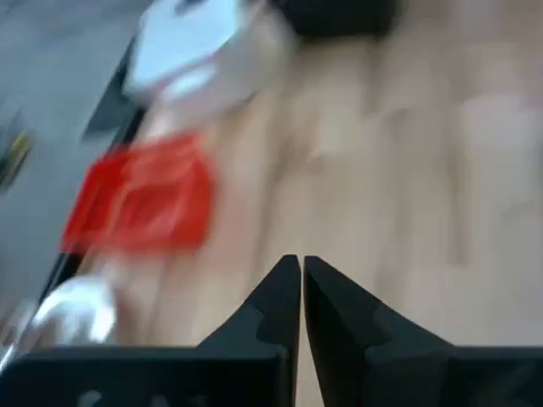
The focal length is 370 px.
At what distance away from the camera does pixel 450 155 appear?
0.989 ft

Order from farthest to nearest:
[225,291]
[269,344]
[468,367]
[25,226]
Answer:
1. [25,226]
2. [225,291]
3. [269,344]
4. [468,367]

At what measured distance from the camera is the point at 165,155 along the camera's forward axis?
0.395 meters

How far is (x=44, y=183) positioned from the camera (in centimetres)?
223.9

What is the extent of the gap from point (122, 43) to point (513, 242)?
3078mm

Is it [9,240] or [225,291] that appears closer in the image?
[225,291]

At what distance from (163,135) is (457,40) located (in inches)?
14.02

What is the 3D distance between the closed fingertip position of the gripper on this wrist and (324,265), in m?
0.014

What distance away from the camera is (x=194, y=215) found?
1.153 feet

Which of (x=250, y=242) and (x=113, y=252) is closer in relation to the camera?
(x=250, y=242)

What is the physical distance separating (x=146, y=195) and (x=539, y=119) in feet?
1.255

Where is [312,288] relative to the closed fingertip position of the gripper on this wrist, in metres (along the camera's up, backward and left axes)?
(0.000, 0.023, -0.001)

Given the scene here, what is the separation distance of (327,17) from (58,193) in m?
2.178

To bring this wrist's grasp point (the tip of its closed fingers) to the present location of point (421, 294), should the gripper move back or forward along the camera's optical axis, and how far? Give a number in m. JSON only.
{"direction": "forward", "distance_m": 0.147}

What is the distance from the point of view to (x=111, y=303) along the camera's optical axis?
1.118ft

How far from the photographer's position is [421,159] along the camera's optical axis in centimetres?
31.1

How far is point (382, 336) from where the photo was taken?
6.1 cm

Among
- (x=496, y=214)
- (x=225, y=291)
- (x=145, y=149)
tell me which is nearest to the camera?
(x=496, y=214)

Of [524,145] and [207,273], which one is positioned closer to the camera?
[524,145]

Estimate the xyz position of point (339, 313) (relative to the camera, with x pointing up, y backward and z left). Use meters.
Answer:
(-0.021, -0.069, -0.013)

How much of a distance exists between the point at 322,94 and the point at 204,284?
9.28 inches

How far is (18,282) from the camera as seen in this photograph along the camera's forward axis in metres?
1.884

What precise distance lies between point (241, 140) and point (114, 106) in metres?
2.226

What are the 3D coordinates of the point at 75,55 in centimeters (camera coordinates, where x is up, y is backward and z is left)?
(121.8, -299.3, 162.1)

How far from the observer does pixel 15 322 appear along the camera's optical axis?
29.3 centimetres

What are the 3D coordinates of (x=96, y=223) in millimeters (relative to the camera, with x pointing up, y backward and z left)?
(-22, -399, 192)

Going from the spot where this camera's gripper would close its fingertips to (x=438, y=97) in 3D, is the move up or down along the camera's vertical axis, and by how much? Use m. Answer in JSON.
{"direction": "up", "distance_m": 0.117}
